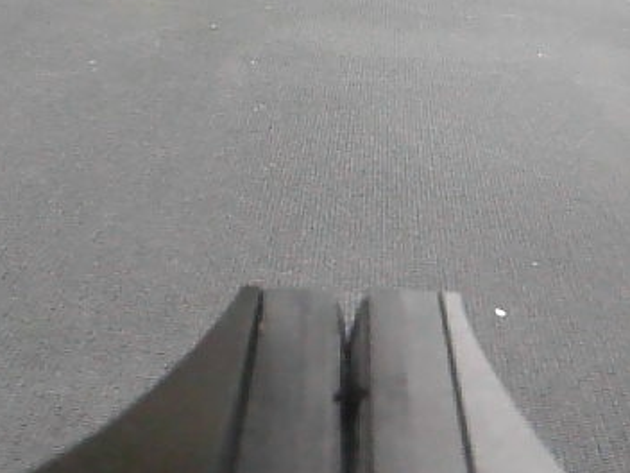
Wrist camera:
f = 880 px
Q: Estimate how far from the lens the surface at (20, 398) is.
A: roughly 29.0 cm
Q: So how far away from us is the surface at (154, 36) in this picture?
A: roughly 59.7 cm
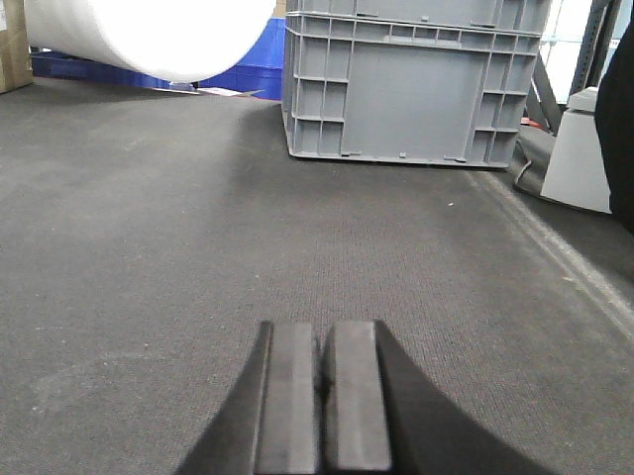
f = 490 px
Q: Estimate how far from the lens the surface at (497, 373) is.
A: roughly 35.8 cm
Q: So how far away from us is the surface at (266, 294) in this picture?
A: roughly 43.4 cm
